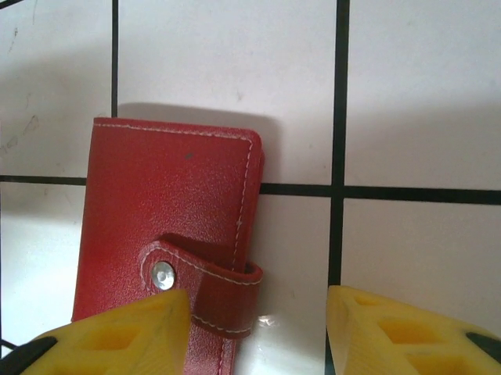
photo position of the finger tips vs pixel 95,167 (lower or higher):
Lower.
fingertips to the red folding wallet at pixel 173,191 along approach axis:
0.029 metres.
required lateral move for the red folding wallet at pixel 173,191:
Left.
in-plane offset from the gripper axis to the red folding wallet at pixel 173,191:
0.029 metres to the left, then 0.024 metres up.
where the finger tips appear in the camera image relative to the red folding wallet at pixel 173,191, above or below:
Below.
